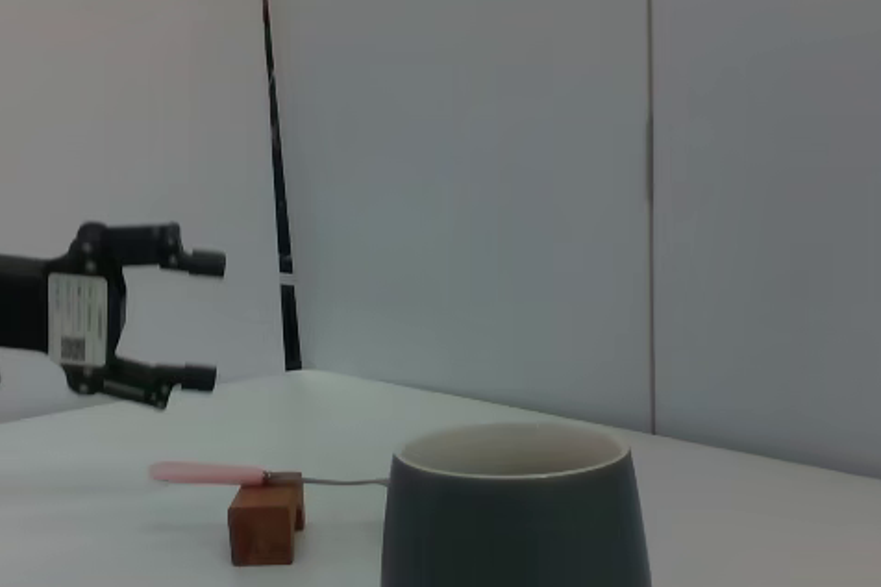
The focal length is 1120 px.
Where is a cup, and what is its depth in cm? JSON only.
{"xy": [519, 578], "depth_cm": 36.5}
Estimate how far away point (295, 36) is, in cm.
101.2
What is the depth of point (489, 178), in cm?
83.9
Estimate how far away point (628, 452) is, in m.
0.38
